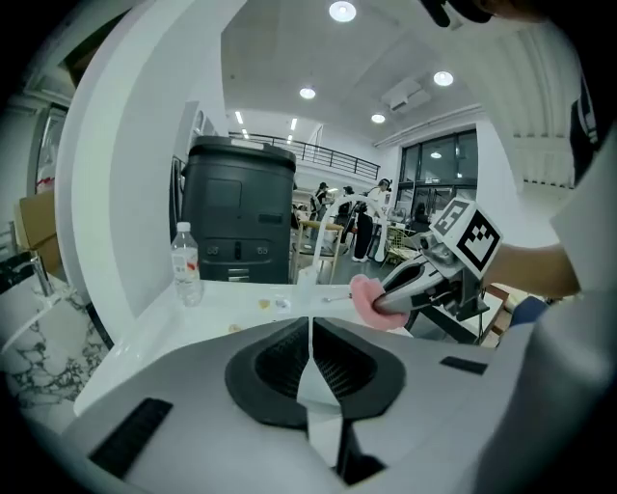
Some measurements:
Q1. How far from the camera would you say pixel (311, 292) is? Use mm.
A1. Close to 443 millimeters.

Q2. Camera distance of pixel (384, 150)? Use mm.
A2. Roughly 5898 millimeters from the viewpoint.

Q3. Can you estimate how far pixel (356, 343) is from pixel (391, 159)? Use mm.
A3. That's roughly 7824 millimeters.

Q4. Compare pixel (379, 159) with pixel (431, 234): which one is closer to the camera?
A4. It's pixel (431, 234).

Q5. need distance pixel (379, 159) to pixel (311, 292)
Use mm.
A5. ~7975 millimeters

